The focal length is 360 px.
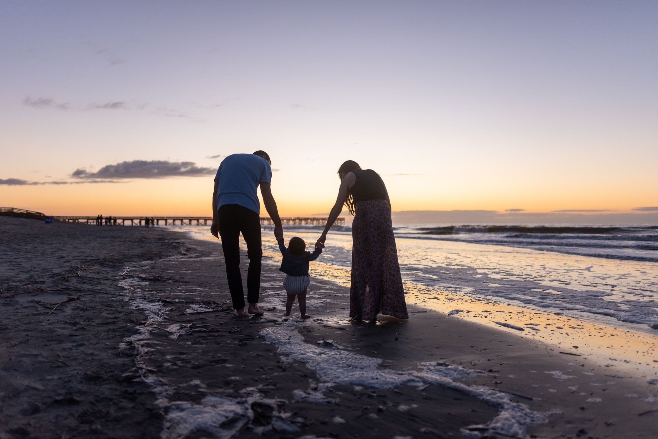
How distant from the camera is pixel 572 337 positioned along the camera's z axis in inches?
131

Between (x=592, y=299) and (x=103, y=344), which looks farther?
(x=592, y=299)

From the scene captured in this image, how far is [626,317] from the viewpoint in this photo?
4.15 metres

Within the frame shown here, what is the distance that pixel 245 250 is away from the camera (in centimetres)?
1407

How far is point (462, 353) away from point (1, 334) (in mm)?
3591

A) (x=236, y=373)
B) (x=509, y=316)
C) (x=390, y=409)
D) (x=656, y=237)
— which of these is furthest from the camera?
(x=656, y=237)

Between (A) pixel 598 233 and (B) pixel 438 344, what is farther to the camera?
(A) pixel 598 233

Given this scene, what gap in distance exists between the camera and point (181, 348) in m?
2.67

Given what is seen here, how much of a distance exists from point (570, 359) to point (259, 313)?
2822mm

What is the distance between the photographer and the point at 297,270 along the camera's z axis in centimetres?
379

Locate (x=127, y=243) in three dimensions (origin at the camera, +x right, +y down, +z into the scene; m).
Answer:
(-7.81, 0.94, 13.79)

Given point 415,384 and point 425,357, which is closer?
point 415,384

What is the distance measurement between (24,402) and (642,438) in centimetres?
301

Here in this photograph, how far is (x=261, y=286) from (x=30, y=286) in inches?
115

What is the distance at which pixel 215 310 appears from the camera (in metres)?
3.93

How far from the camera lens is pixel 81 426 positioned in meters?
1.60

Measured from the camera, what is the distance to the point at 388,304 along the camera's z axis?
3873mm

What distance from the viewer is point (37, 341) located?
264cm

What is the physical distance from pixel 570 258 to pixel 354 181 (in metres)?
10.7

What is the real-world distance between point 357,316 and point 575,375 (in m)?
1.99

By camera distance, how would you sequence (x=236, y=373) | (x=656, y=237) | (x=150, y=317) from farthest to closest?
(x=656, y=237), (x=150, y=317), (x=236, y=373)

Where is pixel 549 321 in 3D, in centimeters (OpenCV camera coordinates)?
(244, 113, 393)

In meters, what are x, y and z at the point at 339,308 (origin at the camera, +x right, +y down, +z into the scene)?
(0.13, 1.11, 4.40)
